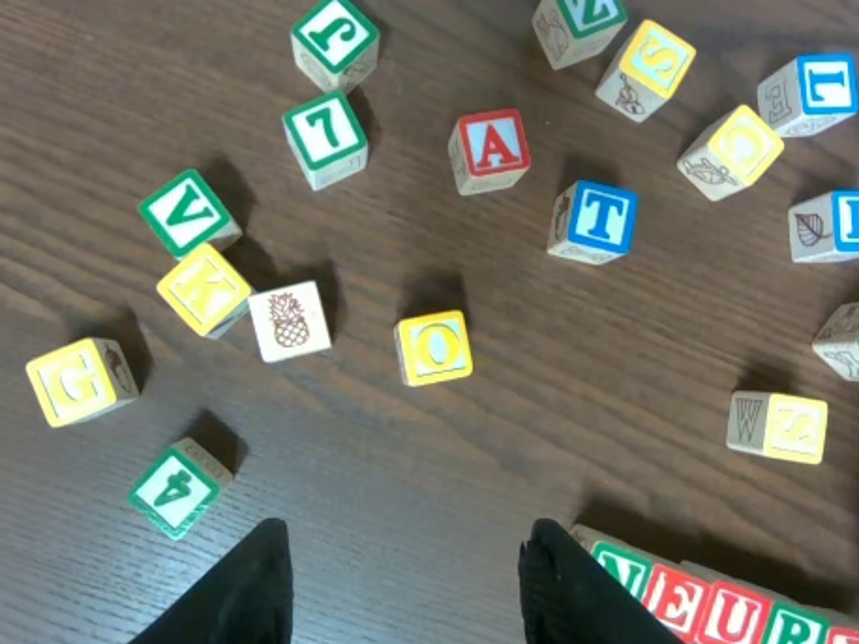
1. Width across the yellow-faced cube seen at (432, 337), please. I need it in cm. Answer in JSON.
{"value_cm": 3}
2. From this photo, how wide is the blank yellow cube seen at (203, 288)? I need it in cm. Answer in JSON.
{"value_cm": 3}
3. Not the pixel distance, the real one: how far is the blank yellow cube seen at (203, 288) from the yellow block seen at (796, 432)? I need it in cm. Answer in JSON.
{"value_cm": 28}
